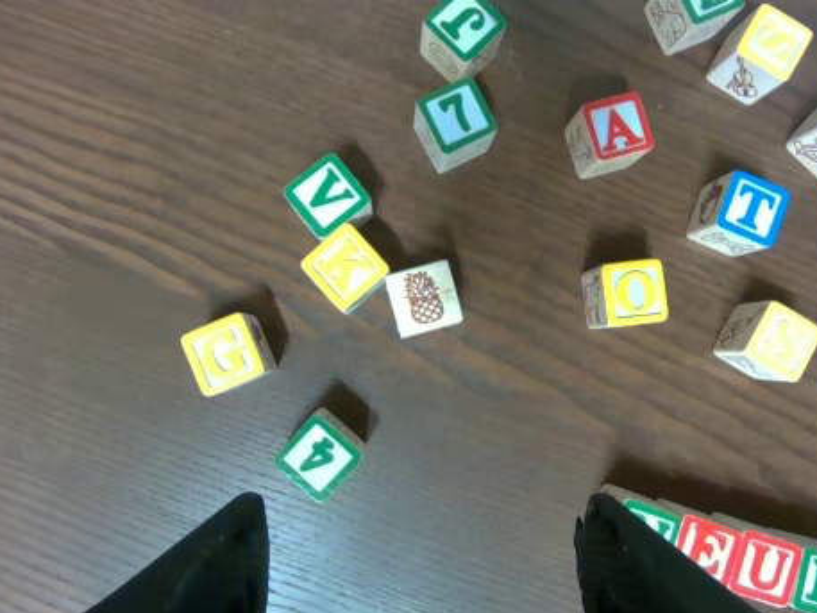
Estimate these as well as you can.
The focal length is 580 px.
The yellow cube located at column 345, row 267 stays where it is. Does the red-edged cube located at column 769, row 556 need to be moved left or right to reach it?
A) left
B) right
A
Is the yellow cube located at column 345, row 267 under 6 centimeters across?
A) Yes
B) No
A
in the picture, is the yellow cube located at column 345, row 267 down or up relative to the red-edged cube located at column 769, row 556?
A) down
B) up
B
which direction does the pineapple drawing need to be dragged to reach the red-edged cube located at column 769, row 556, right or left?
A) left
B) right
B
